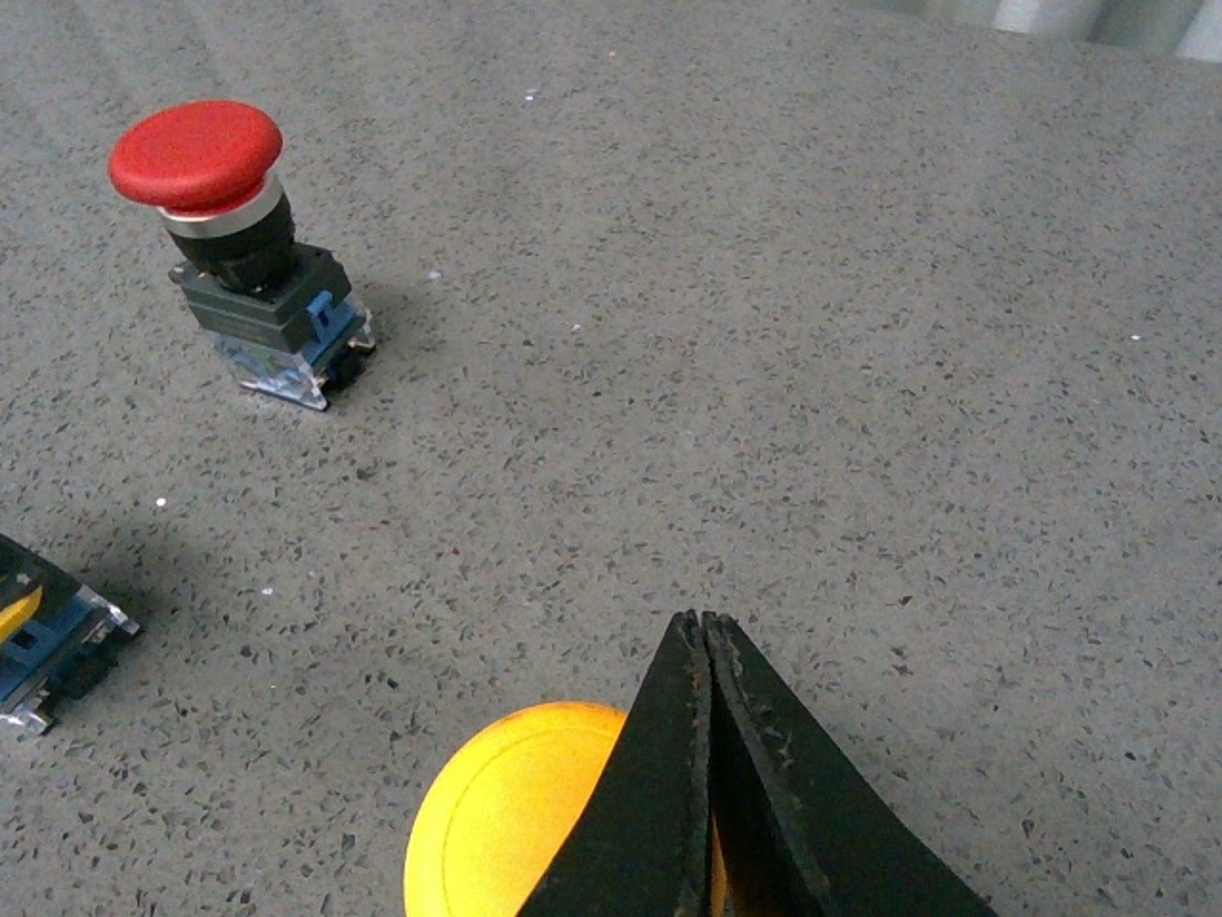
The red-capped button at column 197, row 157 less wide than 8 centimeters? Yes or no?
yes
